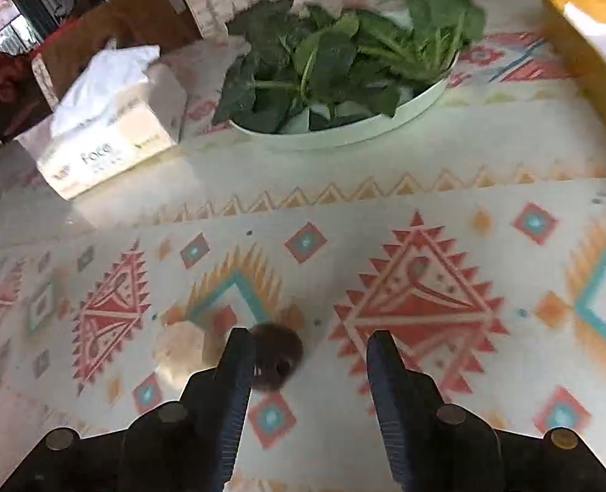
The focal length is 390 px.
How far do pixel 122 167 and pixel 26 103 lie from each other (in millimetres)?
3658

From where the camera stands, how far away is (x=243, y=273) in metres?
0.201

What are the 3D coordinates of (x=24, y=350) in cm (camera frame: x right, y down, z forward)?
(-21.6, 8.2, 23.5)

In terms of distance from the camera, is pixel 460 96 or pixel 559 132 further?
pixel 460 96

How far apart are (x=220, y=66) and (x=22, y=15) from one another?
685.1 cm

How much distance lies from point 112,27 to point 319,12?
27.80 inches

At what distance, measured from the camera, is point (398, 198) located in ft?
0.634

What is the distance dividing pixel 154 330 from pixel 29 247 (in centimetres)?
24.2

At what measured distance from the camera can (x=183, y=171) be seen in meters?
0.284

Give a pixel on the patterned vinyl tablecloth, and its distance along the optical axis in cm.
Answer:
(439, 208), 18.1 cm

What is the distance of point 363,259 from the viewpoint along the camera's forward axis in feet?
0.589

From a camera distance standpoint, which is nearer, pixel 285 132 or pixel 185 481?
pixel 185 481

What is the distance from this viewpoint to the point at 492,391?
123mm

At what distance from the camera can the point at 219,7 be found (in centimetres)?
66.1

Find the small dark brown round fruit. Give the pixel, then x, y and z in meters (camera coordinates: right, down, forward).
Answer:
(277, 356), at (-0.011, 0.047, 0.160)

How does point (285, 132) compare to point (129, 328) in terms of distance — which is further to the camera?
point (285, 132)

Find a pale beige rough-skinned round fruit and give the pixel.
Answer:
[181, 349]

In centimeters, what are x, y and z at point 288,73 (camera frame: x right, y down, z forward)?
(-0.9, -11.0, 22.9)

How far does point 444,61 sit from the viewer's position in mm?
196

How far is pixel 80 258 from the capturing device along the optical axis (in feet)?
0.894
